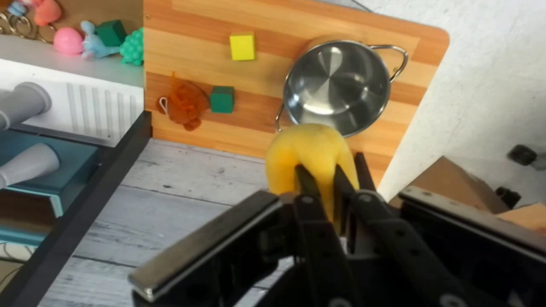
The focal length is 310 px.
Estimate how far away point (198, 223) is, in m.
0.383
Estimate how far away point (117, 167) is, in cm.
39.2
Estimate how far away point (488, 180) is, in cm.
128.5
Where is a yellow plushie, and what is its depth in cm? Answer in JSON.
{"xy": [309, 145], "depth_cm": 16.7}
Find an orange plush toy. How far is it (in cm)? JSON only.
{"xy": [184, 102], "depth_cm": 43.2}
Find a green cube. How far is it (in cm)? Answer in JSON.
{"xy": [111, 30], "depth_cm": 48.7}
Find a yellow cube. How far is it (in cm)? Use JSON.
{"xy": [241, 39], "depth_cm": 38.6}
